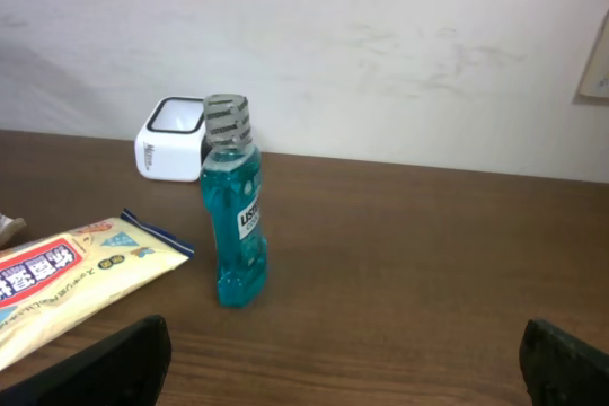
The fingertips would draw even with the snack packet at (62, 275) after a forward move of 0.167 metres.
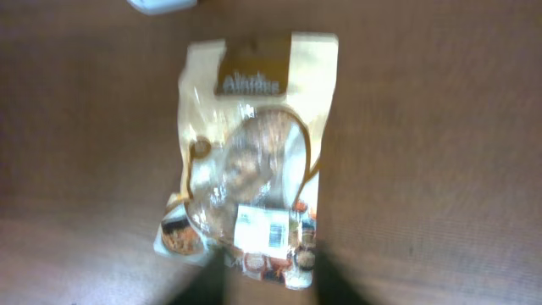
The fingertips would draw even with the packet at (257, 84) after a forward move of 0.196 metres.
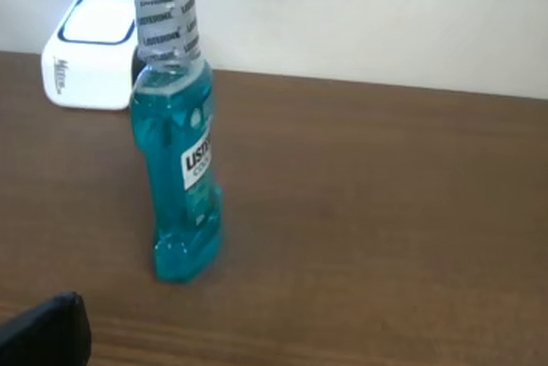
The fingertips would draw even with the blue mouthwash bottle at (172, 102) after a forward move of 0.176 metres.
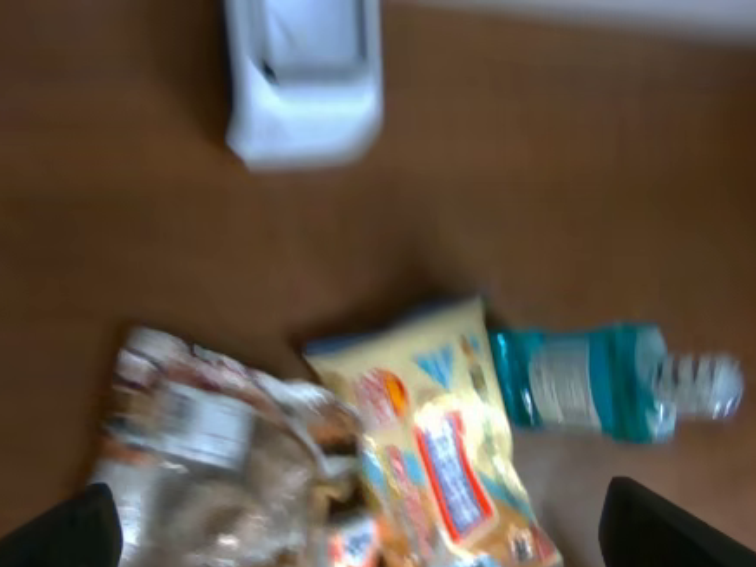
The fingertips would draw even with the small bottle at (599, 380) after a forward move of 0.241 metres.
